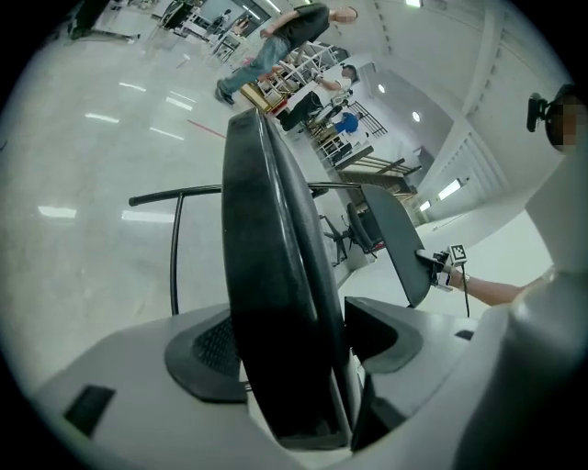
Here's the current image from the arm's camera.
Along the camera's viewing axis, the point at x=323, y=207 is 2139 mm out.
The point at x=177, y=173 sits 524 mm from the camera.
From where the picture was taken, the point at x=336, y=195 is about 2043 mm away.
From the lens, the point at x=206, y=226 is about 572 mm away.
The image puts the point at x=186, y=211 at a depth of 517 mm.
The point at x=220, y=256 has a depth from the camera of 571 mm.
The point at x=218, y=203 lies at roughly 669 mm from the camera.
